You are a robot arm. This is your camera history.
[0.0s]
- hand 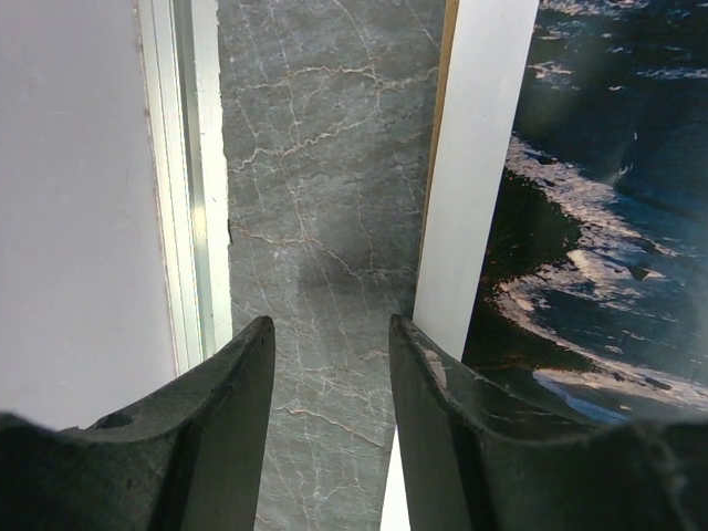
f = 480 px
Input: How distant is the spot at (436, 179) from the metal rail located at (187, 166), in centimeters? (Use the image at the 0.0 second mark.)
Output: Approximately 10.9 cm.
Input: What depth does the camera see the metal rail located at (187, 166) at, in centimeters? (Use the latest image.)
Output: 18.9 cm from the camera.
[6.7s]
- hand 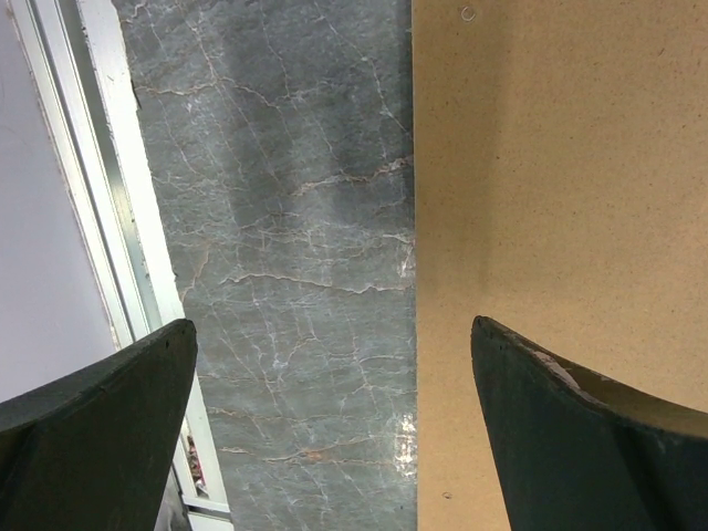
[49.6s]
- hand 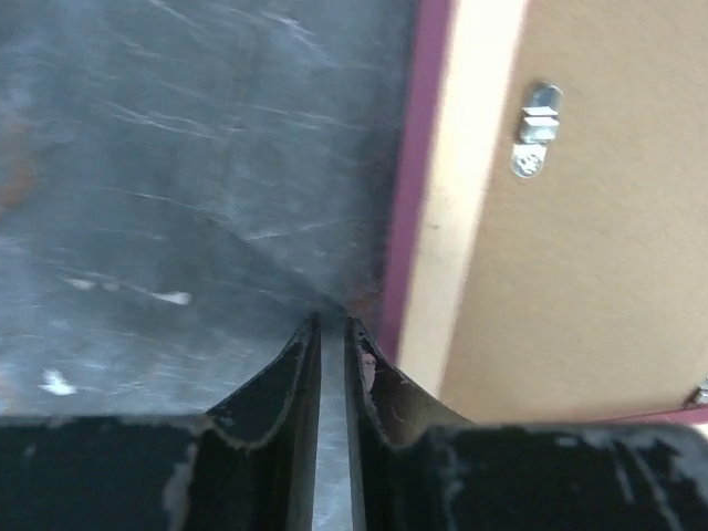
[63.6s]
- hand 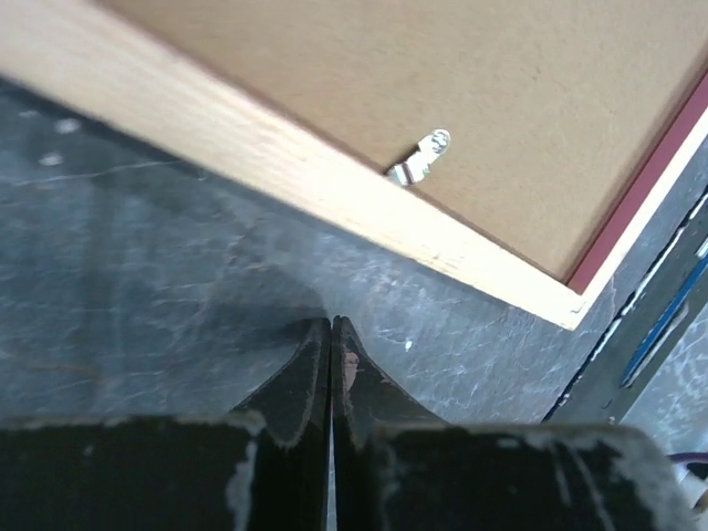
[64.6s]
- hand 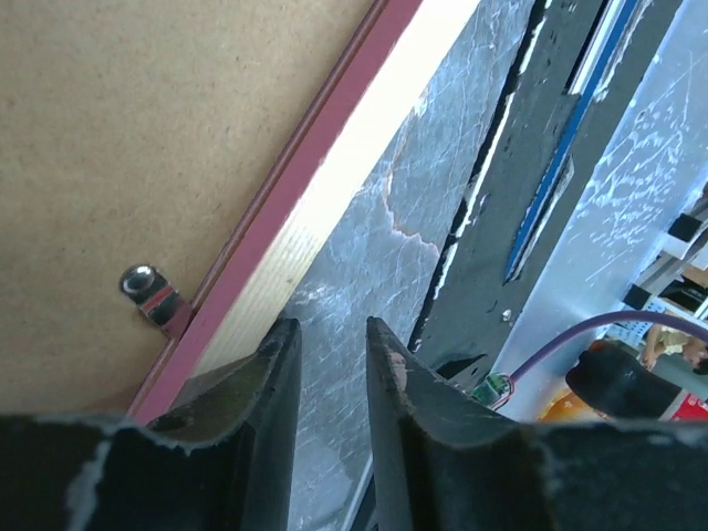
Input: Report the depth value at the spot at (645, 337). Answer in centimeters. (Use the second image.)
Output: Close to 16.2 cm.
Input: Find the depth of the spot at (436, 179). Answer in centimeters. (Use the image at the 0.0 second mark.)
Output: That's 12.8 cm.
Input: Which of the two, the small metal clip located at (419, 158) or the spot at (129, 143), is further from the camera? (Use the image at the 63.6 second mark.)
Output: The more distant is the small metal clip located at (419, 158).
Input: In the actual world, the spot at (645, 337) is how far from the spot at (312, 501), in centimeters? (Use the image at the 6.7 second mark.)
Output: Straight line: 17.8 cm.
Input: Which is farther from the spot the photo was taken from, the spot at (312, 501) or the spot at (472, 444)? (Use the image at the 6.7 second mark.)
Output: Farther: the spot at (312, 501)
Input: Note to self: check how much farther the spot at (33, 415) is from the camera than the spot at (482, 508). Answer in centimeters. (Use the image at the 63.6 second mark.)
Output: About 8.0 cm.
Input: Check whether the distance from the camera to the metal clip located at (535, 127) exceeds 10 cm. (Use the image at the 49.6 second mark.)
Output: Yes
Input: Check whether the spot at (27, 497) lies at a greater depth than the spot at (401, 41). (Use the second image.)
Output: No
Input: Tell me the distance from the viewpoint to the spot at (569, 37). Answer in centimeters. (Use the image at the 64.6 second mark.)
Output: Estimated at 17.4 cm.
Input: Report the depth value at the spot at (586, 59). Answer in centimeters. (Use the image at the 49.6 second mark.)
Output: 11.8 cm.
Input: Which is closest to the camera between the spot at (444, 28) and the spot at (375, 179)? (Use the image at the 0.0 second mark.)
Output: The spot at (444, 28) is closer.
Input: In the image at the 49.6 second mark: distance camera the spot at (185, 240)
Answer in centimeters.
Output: Approximately 12.5 cm.
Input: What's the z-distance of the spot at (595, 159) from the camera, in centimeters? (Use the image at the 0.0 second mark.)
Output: It's roughly 10.9 cm from the lens.
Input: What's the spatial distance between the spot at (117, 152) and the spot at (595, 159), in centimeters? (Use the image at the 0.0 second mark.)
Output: About 20.3 cm apart.
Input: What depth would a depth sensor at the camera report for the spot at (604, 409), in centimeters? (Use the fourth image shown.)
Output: Around 33.8 cm.
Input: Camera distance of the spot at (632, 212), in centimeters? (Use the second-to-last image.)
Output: The spot at (632, 212) sits about 19.8 cm away.
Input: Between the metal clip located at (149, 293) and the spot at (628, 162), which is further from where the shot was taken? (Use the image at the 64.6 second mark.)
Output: The spot at (628, 162) is more distant.
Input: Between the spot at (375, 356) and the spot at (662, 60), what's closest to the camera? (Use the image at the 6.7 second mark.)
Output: Going with the spot at (662, 60).
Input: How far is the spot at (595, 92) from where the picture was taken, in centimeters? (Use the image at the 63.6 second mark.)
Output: It's roughly 15.9 cm from the lens.
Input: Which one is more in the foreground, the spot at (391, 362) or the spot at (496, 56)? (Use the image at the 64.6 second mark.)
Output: The spot at (391, 362), it seems.
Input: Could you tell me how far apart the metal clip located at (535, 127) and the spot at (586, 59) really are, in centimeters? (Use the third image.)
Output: My estimate is 1.9 cm.
